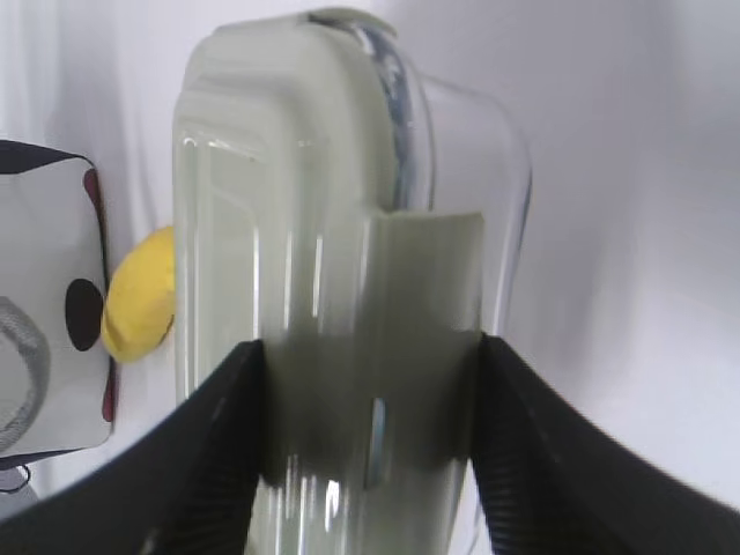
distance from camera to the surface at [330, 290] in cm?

9.6 cm

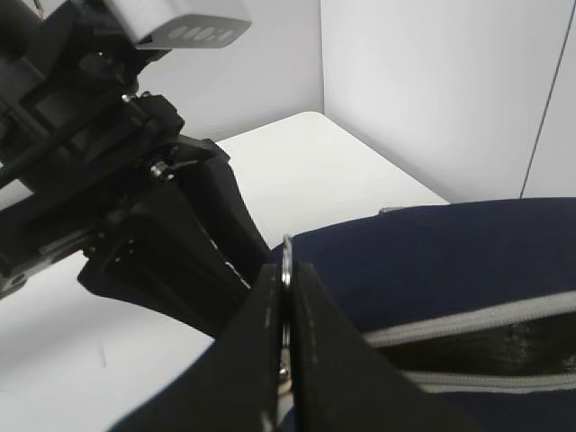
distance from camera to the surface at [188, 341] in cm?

44.9 cm

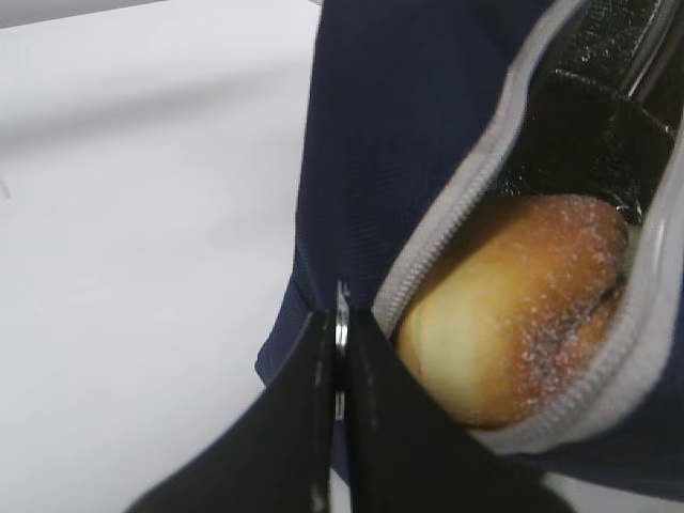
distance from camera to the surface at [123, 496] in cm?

22.6 cm

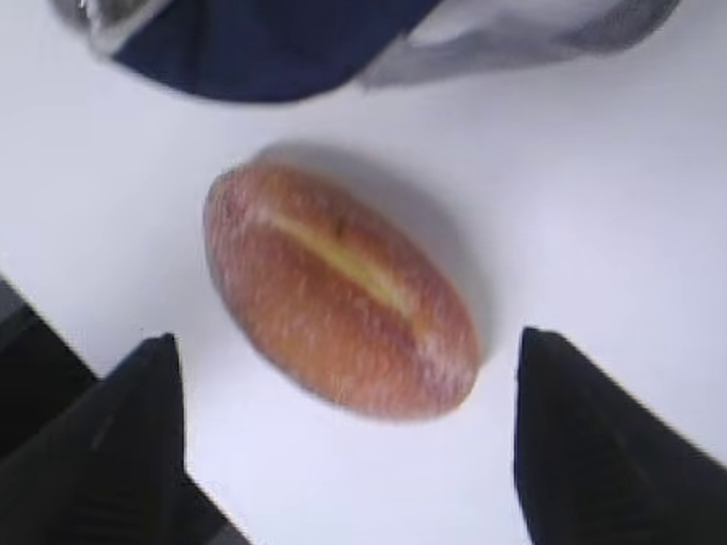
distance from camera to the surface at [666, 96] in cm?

28.5 cm

